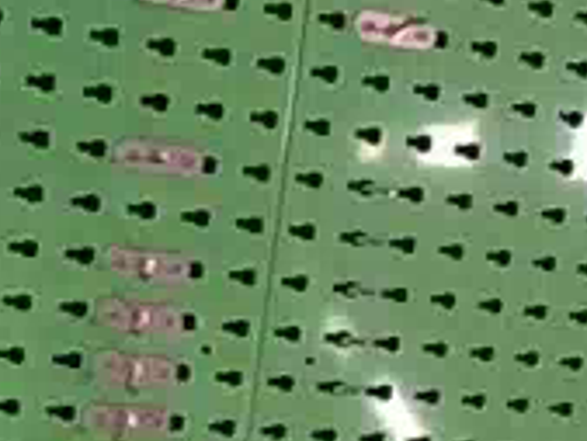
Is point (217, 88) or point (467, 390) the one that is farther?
point (467, 390)

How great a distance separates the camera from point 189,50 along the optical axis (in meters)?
0.696

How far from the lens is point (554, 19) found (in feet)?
2.367

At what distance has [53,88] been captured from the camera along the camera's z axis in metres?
0.689

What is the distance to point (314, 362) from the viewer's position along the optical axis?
73.2 centimetres

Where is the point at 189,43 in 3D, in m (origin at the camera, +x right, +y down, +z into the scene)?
(-0.092, -0.160, 0.695)

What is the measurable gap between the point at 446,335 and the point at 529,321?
8.9 cm

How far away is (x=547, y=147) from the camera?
2.405ft

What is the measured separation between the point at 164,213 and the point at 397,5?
293 millimetres

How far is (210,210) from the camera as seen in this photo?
70.9 centimetres

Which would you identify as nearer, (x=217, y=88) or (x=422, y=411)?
(x=217, y=88)

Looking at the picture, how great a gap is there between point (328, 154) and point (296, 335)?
0.599 ft

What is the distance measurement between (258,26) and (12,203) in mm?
274

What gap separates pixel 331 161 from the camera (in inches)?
28.20

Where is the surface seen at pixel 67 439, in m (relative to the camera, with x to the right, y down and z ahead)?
(-0.212, 0.208, 0.718)

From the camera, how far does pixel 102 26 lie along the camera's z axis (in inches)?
27.01

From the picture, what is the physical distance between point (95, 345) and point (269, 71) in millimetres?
302

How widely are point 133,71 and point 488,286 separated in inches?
15.62

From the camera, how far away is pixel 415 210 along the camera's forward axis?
0.727 metres

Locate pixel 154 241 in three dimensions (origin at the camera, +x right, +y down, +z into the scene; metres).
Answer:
(-0.127, 0.020, 0.709)
